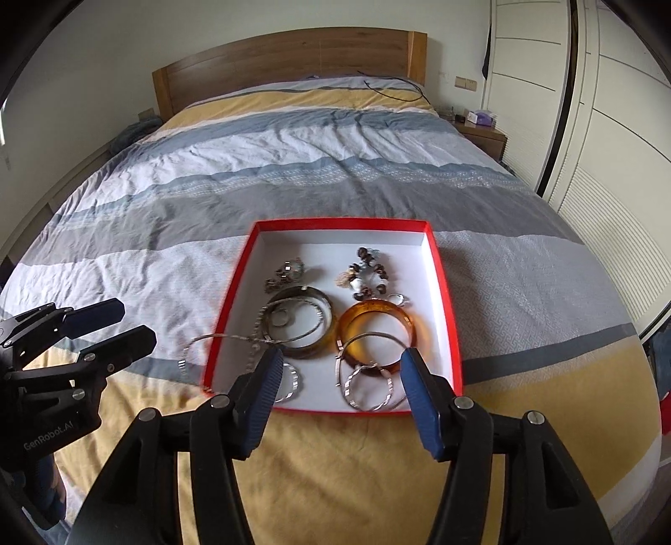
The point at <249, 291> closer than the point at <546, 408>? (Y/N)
N
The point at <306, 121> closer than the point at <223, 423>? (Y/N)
N
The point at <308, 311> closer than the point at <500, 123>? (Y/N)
Y
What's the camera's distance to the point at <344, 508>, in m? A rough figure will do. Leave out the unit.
0.14
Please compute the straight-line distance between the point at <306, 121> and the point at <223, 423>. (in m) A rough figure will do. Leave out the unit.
0.94
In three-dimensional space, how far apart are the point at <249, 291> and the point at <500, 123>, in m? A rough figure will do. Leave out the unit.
1.83
